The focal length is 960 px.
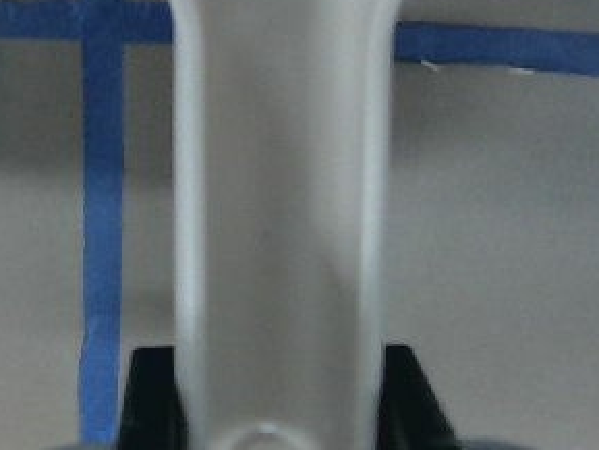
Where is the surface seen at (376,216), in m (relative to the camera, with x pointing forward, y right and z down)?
(0.151, 0.012, -0.001)

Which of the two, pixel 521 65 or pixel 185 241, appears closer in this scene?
pixel 185 241

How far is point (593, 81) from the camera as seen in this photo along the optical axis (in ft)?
0.770

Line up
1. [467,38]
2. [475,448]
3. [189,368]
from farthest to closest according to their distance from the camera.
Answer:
[467,38]
[189,368]
[475,448]

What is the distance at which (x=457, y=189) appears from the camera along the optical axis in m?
0.239

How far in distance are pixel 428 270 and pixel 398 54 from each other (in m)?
0.054

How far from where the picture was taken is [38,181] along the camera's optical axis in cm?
23.1

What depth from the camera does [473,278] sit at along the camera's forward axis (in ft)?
0.802

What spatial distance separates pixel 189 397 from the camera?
145 mm

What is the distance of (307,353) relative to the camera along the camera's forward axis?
152mm

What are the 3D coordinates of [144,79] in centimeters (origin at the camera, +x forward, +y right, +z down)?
(22.6, -3.7, -3.5)

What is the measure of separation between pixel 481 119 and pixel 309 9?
0.096 m

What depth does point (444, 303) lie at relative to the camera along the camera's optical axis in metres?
0.245

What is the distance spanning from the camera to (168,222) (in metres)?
0.236

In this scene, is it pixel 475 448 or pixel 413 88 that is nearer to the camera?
pixel 475 448

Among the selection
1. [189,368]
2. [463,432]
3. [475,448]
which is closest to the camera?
[475,448]

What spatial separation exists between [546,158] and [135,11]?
4.12 inches

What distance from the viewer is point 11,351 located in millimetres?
241

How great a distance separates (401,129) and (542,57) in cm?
3.6

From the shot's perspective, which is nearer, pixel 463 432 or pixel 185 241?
pixel 185 241

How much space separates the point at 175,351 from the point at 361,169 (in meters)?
0.041

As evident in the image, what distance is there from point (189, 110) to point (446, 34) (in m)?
0.099

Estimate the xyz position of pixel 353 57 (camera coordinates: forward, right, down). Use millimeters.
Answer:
(149, 8, -26)
